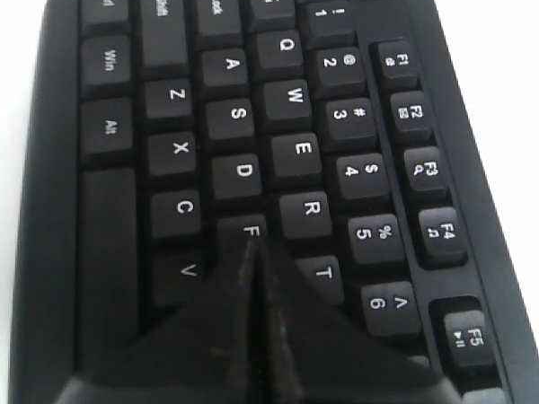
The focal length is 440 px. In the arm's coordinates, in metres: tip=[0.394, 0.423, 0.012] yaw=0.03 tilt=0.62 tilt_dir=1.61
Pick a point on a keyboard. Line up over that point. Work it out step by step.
Keyboard: at (284, 107)
Where the gripper would land: (256, 294)
Gap right in the picture ≈ 0.009 m
Gap up in the picture ≈ 0.058 m
Picture right, in the arm's axes = (cos(yaw), sin(yaw)) = (cos(0.03), sin(0.03)) = (1.000, 0.030)
Picture up, in the arm's axes = (-sin(yaw), cos(yaw)) = (-0.030, 1.000)
Move = gap right · picture right + gap up · picture up = 0.009 · (1.000, 0.030) + 0.058 · (-0.030, 1.000) = (0.007, 0.058) m
Target = tip + move = (0.394, 0.423) + (0.007, 0.058) = (0.401, 0.481) m
Distance to move = √(0.007² + 0.058²) = 0.058 m
Lined up to begin with (within 0.02 m)? 0.058 ≥ 0.02, so no
